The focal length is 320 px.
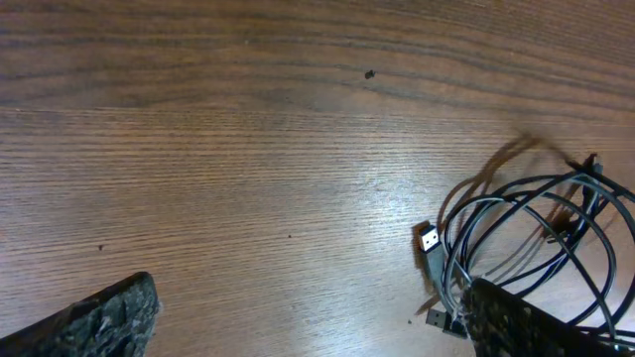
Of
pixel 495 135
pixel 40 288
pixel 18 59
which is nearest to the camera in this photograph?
pixel 18 59

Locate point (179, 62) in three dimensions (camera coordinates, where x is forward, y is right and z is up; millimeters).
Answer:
(118, -51, 43)

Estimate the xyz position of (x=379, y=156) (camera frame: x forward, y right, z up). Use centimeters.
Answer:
(16.9, 3.2, 1.2)

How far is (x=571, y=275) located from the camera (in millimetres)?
309

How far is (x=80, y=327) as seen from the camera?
64 mm

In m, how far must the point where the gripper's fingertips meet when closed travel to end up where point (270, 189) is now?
0.068

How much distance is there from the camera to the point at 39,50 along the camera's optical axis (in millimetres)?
103

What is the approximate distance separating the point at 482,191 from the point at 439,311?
0.100 metres

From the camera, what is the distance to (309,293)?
0.620 feet

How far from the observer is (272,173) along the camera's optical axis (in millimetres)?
150

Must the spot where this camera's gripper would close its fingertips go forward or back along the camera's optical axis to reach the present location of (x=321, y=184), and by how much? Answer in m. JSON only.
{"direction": "forward", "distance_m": 0.067}

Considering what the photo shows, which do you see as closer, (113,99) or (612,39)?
(113,99)

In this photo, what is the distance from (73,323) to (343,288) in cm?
15.4

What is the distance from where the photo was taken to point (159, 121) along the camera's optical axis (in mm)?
124

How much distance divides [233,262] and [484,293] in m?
0.115

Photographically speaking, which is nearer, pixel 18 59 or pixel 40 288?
pixel 18 59

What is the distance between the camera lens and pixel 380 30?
0.142 m

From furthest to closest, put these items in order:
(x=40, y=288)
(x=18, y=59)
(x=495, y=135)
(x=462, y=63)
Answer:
1. (x=495, y=135)
2. (x=462, y=63)
3. (x=40, y=288)
4. (x=18, y=59)

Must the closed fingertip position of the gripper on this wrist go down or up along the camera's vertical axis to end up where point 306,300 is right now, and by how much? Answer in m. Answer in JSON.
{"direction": "down", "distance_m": 0.039}

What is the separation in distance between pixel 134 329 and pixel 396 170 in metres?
0.137

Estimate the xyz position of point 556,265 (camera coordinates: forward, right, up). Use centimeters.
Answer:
(27.0, 20.2, -7.3)

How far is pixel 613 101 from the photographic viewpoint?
0.225m

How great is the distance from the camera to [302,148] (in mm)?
151

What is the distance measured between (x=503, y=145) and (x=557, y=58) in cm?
5.8

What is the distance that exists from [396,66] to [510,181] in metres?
0.127

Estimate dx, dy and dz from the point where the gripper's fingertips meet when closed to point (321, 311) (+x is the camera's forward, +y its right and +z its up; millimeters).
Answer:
(104, 3, -49)

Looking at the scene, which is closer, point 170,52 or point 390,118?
point 170,52
